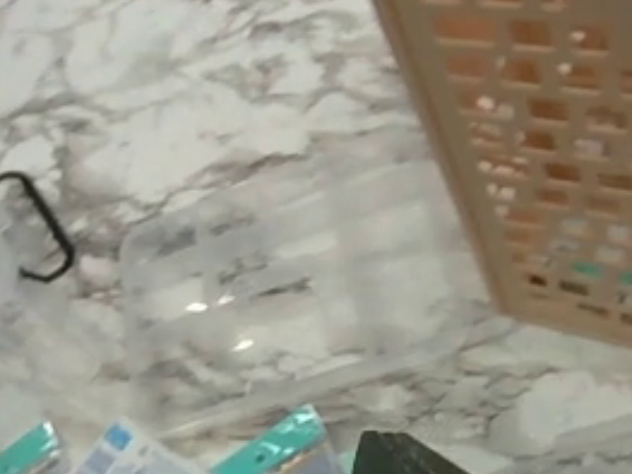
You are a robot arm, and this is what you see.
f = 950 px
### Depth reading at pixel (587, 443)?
About 19.2 inches from the camera.

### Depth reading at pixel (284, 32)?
About 28.0 inches from the camera.

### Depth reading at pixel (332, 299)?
About 22.9 inches from the camera.

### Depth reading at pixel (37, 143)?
About 29.4 inches from the camera.

